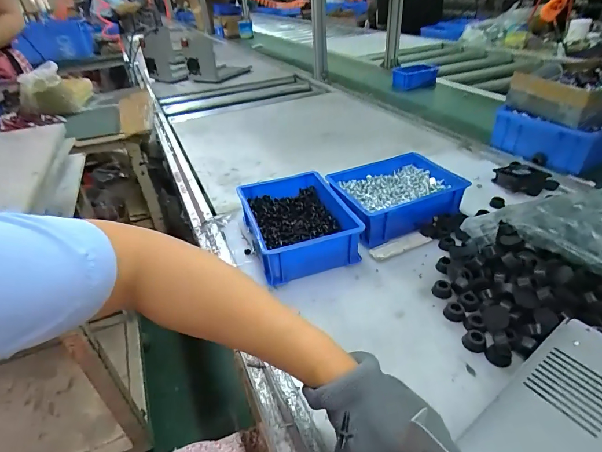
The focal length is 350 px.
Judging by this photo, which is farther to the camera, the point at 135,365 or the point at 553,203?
the point at 135,365

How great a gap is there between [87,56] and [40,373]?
1.709 meters

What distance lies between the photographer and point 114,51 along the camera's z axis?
1.895 metres

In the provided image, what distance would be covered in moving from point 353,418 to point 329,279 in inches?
10.01

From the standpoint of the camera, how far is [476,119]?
1.241m

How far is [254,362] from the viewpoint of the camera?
38.6cm

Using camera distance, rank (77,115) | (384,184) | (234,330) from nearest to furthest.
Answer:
(234,330)
(384,184)
(77,115)

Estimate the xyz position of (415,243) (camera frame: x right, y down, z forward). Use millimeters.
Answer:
(175, 26, 537)

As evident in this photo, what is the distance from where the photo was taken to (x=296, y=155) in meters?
0.975

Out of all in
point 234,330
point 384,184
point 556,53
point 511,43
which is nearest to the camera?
point 234,330

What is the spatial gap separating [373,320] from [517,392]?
0.517 feet

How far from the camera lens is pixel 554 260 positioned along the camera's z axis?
1.416 feet

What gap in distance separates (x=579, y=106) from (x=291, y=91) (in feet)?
3.312

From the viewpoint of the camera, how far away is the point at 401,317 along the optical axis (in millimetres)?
430

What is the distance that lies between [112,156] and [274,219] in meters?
1.297

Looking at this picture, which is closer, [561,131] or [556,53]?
[561,131]

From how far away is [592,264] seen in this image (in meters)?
0.389

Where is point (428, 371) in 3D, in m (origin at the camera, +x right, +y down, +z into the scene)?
(0.133, 0.152, 0.368)

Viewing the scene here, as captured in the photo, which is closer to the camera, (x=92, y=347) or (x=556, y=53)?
(x=92, y=347)

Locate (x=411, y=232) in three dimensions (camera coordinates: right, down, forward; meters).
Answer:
(0.177, 0.010, 0.565)

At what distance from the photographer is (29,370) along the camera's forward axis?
3.543 feet

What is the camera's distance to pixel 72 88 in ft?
3.921

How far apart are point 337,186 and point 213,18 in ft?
7.344
